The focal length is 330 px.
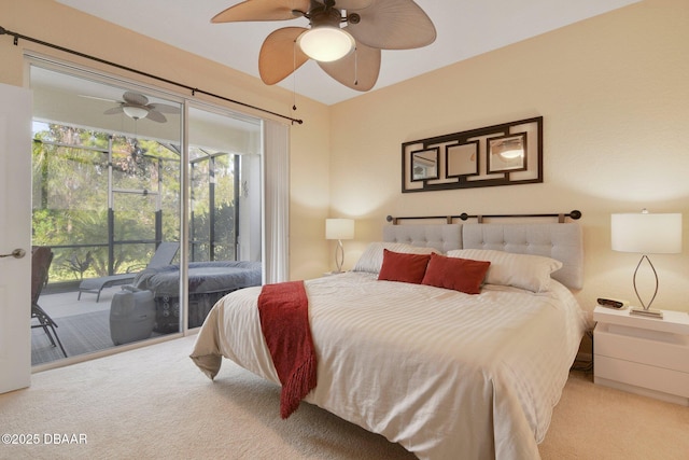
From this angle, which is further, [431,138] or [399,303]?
[431,138]

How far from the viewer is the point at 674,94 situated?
241 centimetres

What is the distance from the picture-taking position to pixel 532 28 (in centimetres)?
288

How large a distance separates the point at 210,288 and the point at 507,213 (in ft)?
10.3

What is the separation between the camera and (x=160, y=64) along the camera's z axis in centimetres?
310

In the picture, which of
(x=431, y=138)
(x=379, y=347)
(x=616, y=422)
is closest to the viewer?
(x=379, y=347)

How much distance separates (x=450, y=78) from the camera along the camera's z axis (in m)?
3.52

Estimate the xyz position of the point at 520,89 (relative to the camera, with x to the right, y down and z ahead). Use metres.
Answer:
(1.64, -1.30, 3.08)

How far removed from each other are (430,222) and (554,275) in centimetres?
130

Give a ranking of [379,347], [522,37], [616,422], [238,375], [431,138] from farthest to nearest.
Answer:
[431,138] → [522,37] → [238,375] → [616,422] → [379,347]

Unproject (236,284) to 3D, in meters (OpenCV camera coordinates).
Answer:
(-1.24, 0.63, 3.80)

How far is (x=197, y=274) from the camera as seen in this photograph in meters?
3.45

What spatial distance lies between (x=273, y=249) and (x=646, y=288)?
11.4ft

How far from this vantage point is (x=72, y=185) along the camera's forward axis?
2672mm

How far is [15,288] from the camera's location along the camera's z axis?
2285 mm

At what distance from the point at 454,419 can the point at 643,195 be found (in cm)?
245

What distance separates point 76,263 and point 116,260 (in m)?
0.28

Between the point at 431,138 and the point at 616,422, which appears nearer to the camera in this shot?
the point at 616,422

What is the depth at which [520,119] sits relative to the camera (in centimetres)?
308

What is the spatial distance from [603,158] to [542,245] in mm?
822

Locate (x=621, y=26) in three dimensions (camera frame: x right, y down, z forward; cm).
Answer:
(218, -160, 260)

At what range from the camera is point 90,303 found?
2.80 m

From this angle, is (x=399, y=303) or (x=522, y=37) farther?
(x=522, y=37)
